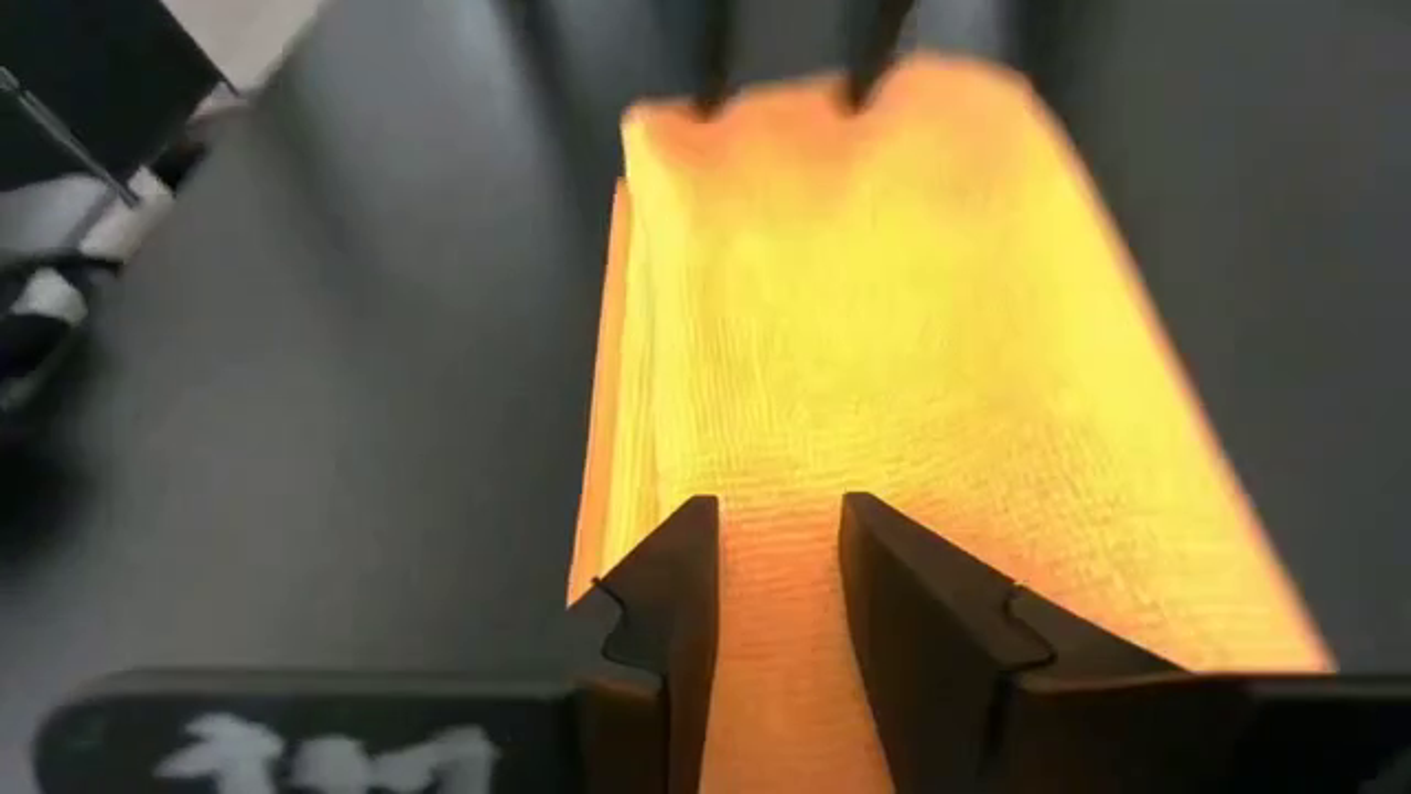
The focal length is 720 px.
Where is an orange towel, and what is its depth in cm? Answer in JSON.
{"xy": [885, 329], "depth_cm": 15.3}
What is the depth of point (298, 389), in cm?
19.6
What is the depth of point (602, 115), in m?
0.23
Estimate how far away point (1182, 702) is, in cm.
3.9
